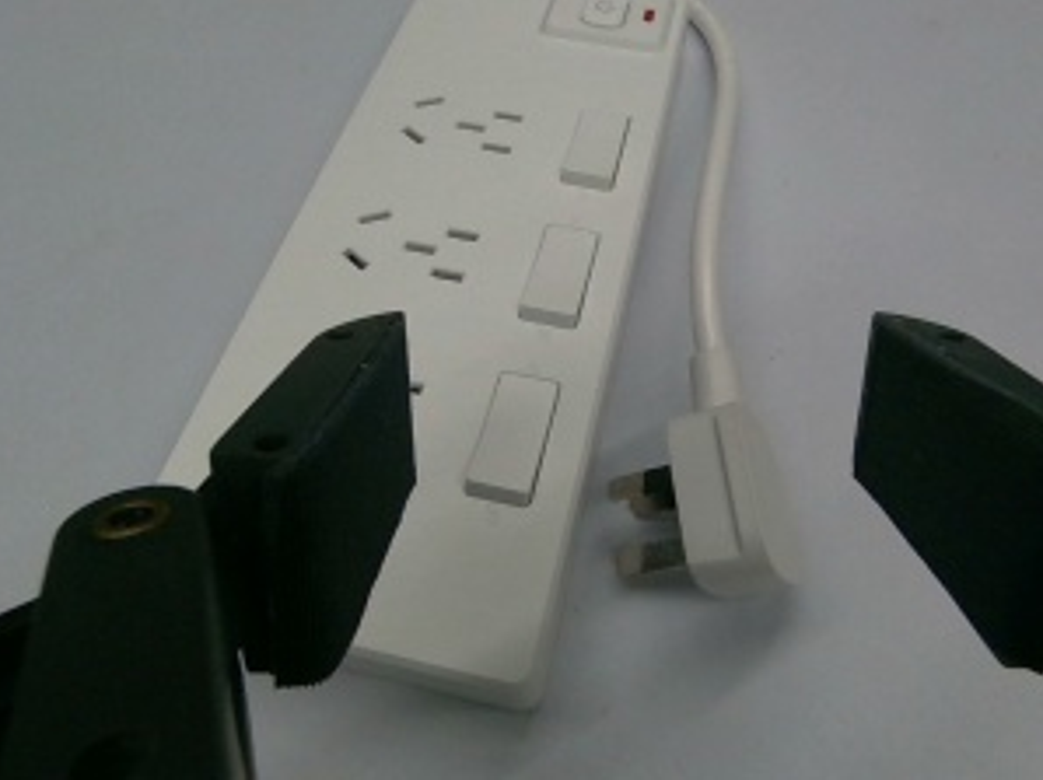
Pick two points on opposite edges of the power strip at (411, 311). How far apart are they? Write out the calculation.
Real size ≈ 8.5 cm
Opposite edges: (264, 280), (610, 354)
Size in pixels = √((610 − 264)² + (354 − 280)²) = 354 px
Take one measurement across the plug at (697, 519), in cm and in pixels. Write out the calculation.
Real size ≈ 3.6 cm
Opposite edges: (673, 419), (717, 596)
Size in pixels = √((717 − 673)² + (596 − 419)²) = 182 px
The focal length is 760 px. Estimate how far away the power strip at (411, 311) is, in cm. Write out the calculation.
Distance = focal length × real size / size in pixels = 760 × 8.5 / 354 = 18.2 cm
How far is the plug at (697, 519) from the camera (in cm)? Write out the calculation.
Distance = focal length × real size / size in pixels = 760 × 3.6 / 182 = 15.0 cm
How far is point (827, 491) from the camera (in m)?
0.185
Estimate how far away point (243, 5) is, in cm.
27.3
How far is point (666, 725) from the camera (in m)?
0.158
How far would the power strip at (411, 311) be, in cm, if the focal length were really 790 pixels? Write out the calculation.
Distance = focal length × real size / size in pixels = 790 × 8.5 / 354 = 19.0 cm
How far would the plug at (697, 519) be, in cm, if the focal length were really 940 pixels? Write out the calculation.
Distance = focal length × real size / size in pixels = 940 × 3.6 / 182 = 18.6 cm
